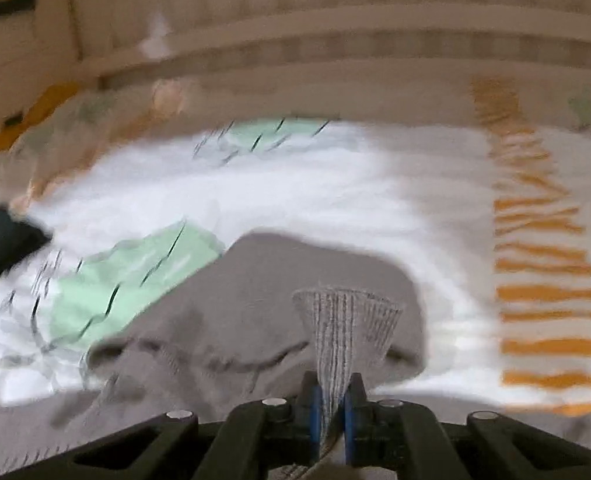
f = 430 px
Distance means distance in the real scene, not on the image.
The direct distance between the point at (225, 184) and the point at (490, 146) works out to 0.393 metres.
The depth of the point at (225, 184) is 0.608 metres.
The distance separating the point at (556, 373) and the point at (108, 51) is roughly 1.433 metres.
